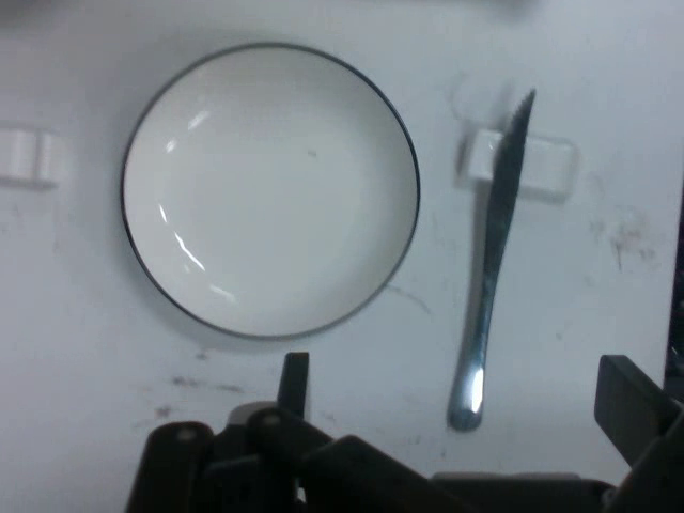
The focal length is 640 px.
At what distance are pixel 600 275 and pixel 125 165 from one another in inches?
12.10

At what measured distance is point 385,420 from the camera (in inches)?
16.63

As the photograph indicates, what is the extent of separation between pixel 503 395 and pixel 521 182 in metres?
0.139

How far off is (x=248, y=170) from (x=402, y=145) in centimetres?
9.9

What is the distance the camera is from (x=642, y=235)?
0.421 meters

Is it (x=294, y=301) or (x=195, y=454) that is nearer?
(x=195, y=454)

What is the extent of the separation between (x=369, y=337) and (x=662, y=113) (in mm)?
237

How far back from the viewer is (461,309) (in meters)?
0.420

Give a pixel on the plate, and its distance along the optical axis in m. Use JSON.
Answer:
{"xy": [267, 192], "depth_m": 0.413}

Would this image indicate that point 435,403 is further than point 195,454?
Yes

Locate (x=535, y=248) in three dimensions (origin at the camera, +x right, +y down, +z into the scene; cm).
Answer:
(12.5, -0.5, 41.9)

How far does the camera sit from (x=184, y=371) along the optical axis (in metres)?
0.420

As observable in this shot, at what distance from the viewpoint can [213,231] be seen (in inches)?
16.24

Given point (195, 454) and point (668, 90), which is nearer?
point (195, 454)

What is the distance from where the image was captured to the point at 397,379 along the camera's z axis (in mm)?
422

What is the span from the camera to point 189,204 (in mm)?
411

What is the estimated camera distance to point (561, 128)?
41.8 cm

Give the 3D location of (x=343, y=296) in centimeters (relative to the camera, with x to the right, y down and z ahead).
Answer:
(0.0, 2.6, 40.9)
